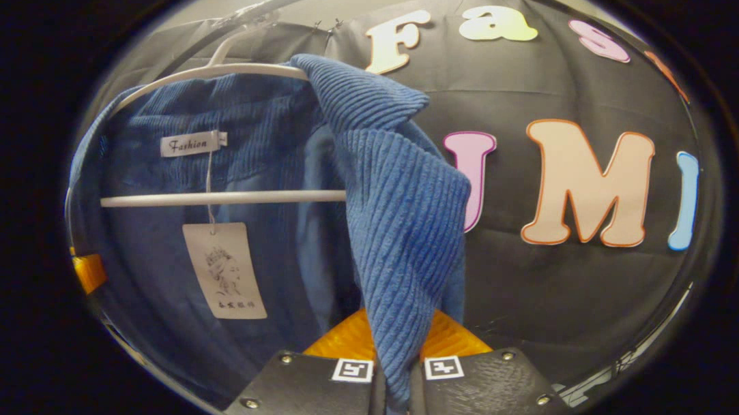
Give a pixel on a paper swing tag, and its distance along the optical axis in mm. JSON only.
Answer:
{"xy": [224, 270], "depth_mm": 129}

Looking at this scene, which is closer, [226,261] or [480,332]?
[226,261]

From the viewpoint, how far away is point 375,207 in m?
0.10

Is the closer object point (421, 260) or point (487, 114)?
point (421, 260)

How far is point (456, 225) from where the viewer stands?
94 millimetres

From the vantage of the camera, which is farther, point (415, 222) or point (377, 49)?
point (377, 49)

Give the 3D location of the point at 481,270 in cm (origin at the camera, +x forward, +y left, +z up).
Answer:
(46.7, -27.3, -17.9)

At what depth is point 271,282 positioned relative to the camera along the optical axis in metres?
0.15

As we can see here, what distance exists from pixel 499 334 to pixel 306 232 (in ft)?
2.01

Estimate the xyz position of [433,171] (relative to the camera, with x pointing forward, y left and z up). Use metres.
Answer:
(0.093, -0.028, 0.018)

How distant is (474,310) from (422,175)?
1.853ft

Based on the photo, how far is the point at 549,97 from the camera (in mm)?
303

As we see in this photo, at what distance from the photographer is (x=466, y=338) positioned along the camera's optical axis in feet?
0.26

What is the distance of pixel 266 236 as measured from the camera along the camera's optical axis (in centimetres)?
14.5

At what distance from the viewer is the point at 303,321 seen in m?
0.17

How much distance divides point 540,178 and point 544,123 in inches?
5.58

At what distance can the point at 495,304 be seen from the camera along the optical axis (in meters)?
0.44

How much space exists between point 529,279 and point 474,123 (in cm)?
44.9
